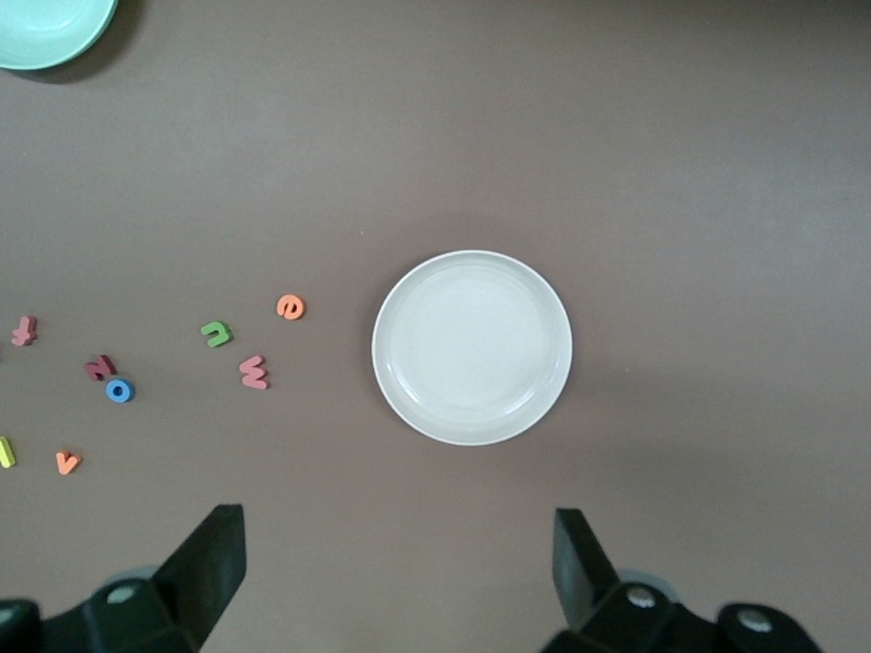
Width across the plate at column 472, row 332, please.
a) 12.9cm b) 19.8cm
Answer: b
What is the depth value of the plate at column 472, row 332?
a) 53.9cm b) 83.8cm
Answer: a
